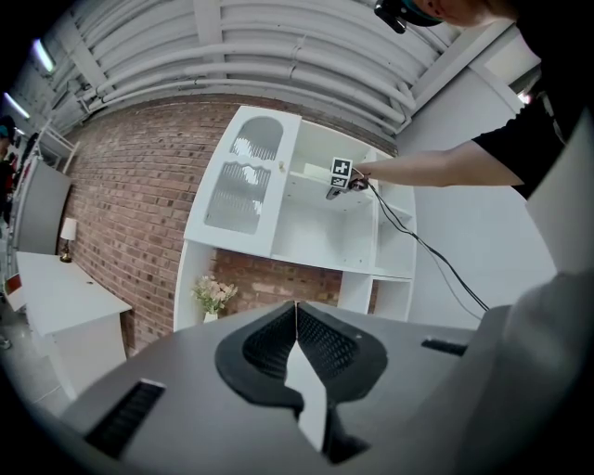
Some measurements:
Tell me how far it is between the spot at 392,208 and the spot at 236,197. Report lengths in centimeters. around 68.9 cm
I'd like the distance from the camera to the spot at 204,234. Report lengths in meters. around 0.408 m
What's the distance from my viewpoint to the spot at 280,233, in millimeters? around 701 mm
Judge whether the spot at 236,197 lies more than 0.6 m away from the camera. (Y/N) N
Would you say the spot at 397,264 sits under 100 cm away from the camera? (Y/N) Y
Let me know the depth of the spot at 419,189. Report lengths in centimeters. around 92.5 cm
